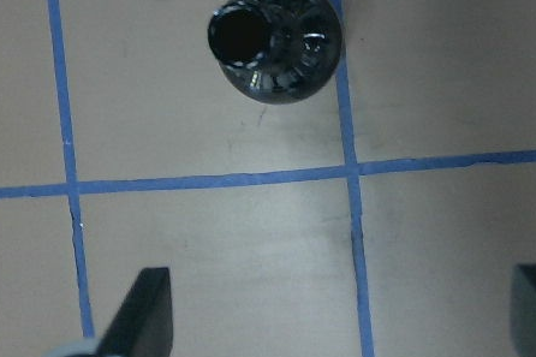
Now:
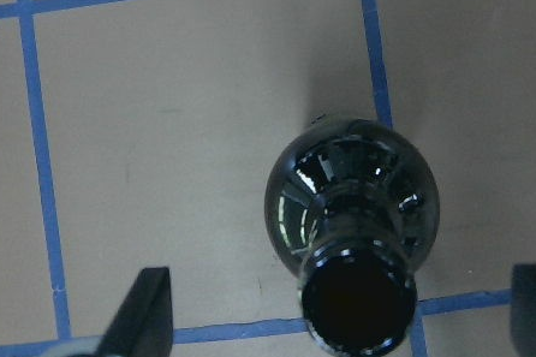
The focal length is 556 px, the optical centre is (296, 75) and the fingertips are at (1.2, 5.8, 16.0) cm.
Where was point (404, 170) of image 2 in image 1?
[319, 16]
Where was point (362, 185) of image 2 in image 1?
[283, 11]
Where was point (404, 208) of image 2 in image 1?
[308, 37]
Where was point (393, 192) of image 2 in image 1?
[305, 27]
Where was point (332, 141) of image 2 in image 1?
out of view
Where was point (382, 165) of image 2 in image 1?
[302, 8]
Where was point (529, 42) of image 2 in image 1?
out of view
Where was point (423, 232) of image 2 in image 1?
[324, 62]
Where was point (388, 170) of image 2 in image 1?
[305, 11]
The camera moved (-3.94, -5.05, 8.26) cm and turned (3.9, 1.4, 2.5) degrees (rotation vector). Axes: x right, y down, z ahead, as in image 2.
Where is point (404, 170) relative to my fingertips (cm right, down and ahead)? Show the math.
Same point in image 1: (319, 16)
Lens distortion: small
With the camera's turn undone = (319, 16) rotated by (-3.9, -1.4, -2.5) degrees = (304, 53)
Parallax in y = 53 - 170 = -117 px
Pixels from centre = 53 - 75 = -22 px
Depth = (focal length * move down - pixels from centre * move ahead) / parallax = (556 * (-5.05) - (-22) * 8.26) / (-117) = (-2807.8 - (-181.72)) / (-117) = -2626.08 / (-117) = 22.4 cm
Right of the camera = (x - centre x) * depth / focal length = (404 - 296) * 22.4 / 556 = 4.4 cm
Down from the camera = (y - centre y) * depth / focal length = (170 - 75) * 22.4 / 556 = 3.8 cm
Offset = (right, down, depth) - fingertips = (4.4, 3.8, 22.4) - (1.2, 5.8, 16.0) = (3.2, -2.0, 6.4) cm
Between the fingers? no
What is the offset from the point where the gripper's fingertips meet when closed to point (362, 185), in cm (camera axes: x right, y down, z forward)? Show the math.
Same point in image 1: (283, 11)
Lens distortion: small
With the camera's turn undone = (283, 11) rotated by (-3.9, -1.4, -2.5) degrees = (268, 50)
Parallax in y = 50 - 185 = -135 px
Pixels from centre = 50 - 75 = -25 px
Depth = (focal length * move down - pixels from centre * move ahead) / parallax = (556 * (-5.05) - (-25) * 8.26) / (-135) = (-2807.8 - (-206.5)) / (-135) = -2601.3 / (-135) = 19.3 cm
Right of the camera = (x - centre x) * depth / focal length = (362 - 296) * 19.3 / 556 = 2.3 cm
Down from the camera = (y - centre y) * depth / focal length = (185 - 75) * 19.3 / 556 = 3.8 cm
Offset = (right, down, depth) - fingertips = (2.3, 3.8, 19.3) - (1.2, 5.8, 16.0) = (1.1, -2.0, 3.3) cm
Between the fingers? no
